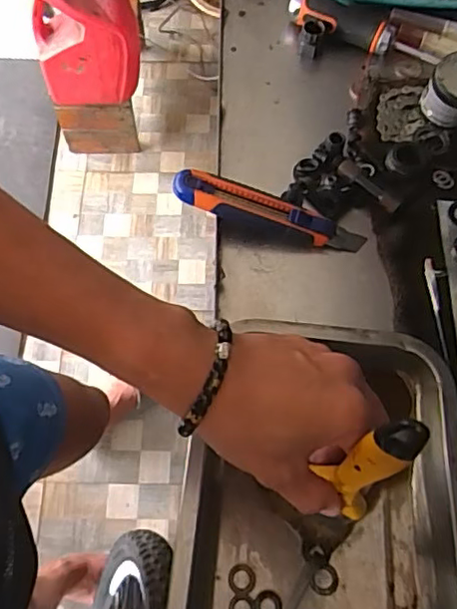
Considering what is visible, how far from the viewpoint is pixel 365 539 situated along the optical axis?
1.413ft

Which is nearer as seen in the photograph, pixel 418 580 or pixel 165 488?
pixel 418 580

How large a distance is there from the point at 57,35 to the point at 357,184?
1032mm

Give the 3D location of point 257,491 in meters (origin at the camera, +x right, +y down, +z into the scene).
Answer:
(0.022, 0.138, 0.447)

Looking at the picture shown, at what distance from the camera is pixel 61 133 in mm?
1599

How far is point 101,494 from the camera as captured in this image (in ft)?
4.29

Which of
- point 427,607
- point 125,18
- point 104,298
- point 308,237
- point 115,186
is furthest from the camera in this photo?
point 115,186

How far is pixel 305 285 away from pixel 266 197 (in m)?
0.08

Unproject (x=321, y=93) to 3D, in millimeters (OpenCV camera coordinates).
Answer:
(96, -218, 602)

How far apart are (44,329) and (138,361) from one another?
0.05 meters

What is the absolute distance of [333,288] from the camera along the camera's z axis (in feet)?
1.68

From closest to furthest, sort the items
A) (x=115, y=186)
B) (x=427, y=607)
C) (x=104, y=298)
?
(x=104, y=298) → (x=427, y=607) → (x=115, y=186)

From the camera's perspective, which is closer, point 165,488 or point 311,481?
point 311,481

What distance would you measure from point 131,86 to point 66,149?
1.125ft

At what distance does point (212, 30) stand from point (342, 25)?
4.474ft

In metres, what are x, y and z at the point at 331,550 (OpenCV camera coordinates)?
(0.072, 0.172, 0.428)

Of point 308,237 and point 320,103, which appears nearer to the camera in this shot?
point 308,237

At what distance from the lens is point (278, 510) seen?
437mm

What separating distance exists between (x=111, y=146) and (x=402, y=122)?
1.20m

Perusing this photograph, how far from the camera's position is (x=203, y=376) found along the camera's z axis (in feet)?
1.03

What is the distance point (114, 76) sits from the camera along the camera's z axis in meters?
1.32

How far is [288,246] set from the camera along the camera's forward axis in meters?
0.54

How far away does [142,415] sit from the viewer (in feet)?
4.47
